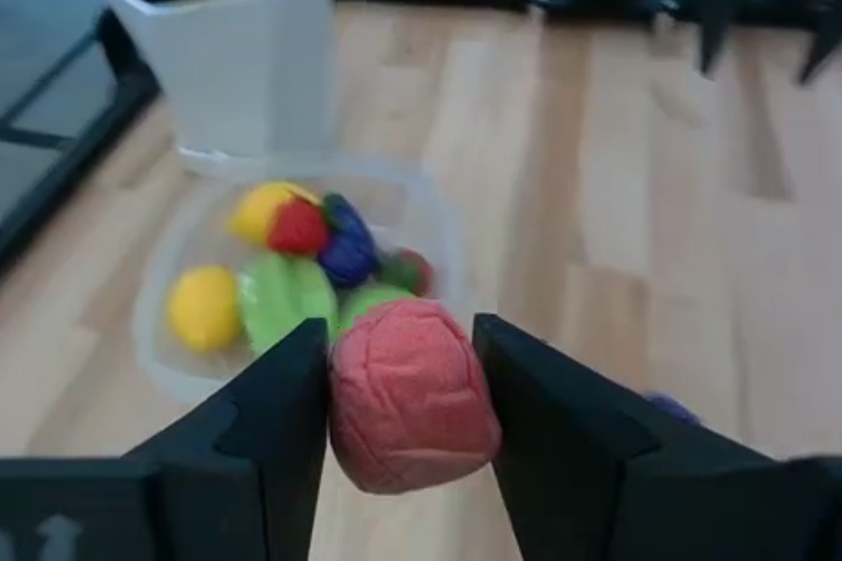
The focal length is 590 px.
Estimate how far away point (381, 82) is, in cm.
50.6
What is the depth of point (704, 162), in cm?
40.6
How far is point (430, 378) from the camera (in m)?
0.086
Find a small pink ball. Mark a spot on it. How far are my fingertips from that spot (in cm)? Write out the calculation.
Where the fingertips would meet: at (397, 343), depth ≈ 11.0 cm
Small pink ball: at (416, 434), depth ≈ 8.4 cm
Forward = object depth − fingertip depth = 8.4 − 11.0 = -2.6 cm
Right of the fingertips ≈ 0.0 cm
Down from the fingertips ≈ 0.9 cm
Straight-line distance = √(forward² + right² + down²) = √((-2.6)² + 0.0² + 0.9²) = 2.8 cm
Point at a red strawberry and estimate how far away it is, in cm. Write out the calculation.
Pixel: (298, 233)
Edges: (275, 219), (326, 237)
Size in the image = √((326 − 275)² + (237 − 219)²) = 54 px
Physical size ≈ 3.1 cm
Depth = focal length × physical size ÷ size in the image = 590 × 3.1 ÷ 54 = 33.9 cm
